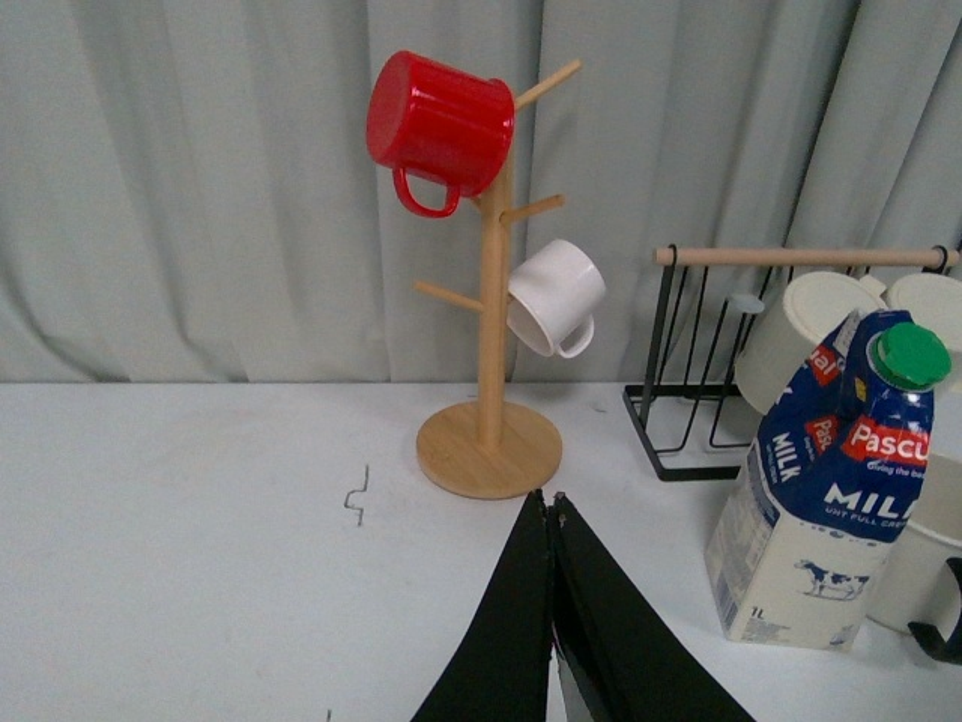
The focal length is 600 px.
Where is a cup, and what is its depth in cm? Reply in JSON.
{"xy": [439, 121], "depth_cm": 34.0}
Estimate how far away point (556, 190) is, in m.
0.487
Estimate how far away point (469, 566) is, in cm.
41.8
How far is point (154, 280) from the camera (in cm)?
52.4
